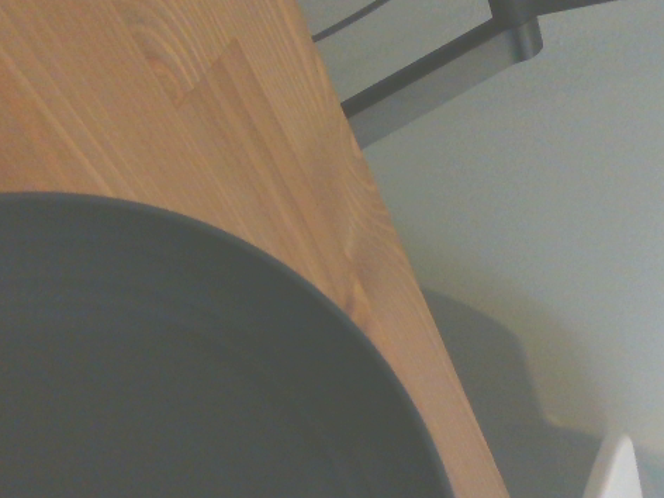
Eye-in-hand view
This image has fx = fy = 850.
### The surface at <659, 210> and the surface at <547, 338>: distance?
26.9 centimetres

### Depth check: which is nearer the camera, the surface at <547, 338> or the surface at <630, 248>?
The surface at <630, 248>

### If I'm looking through this camera, how far away is the surface at <583, 479>?
119.9 centimetres

### Work out which of the surface at <639, 436> and the surface at <659, 210> is closer to the camera.
The surface at <659, 210>

### Guess how far the surface at <426, 213> is from the lens.
92.1 centimetres

### From where this photo was taken, how far away is the surface at <100, 65>?
29.7 centimetres

### How far is the surface at <426, 213> located from the surface at <100, 65>?
65.1 centimetres

